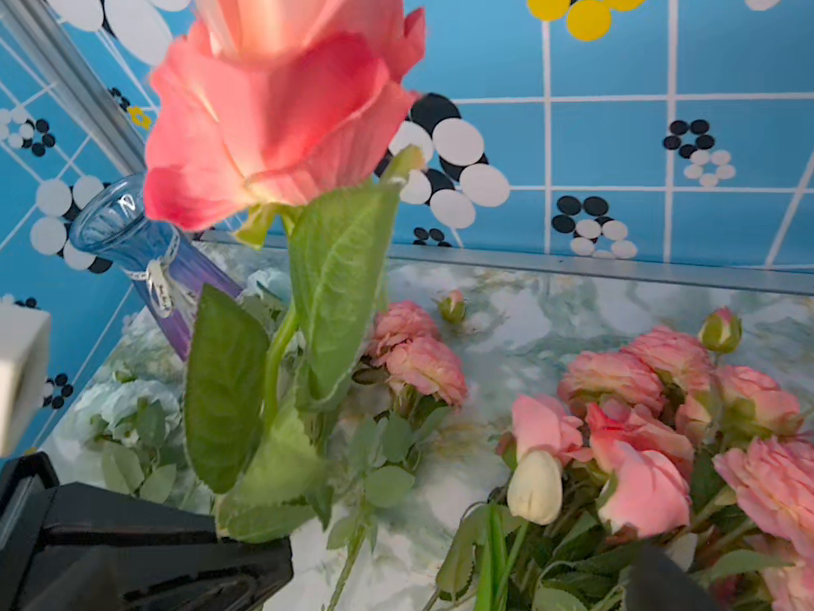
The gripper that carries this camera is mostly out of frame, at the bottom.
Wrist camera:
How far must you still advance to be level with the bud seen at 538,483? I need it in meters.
0.208
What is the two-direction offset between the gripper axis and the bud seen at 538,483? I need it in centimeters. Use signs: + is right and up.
11.8, -19.9
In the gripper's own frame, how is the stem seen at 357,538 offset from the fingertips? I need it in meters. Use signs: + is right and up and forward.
-0.003, -0.307, 0.254
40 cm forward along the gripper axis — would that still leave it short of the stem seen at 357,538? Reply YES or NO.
NO
